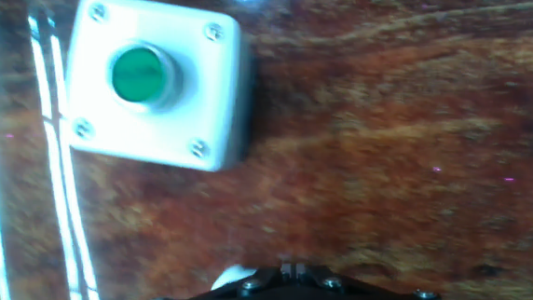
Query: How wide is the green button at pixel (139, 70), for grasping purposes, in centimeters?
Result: About 2.2cm
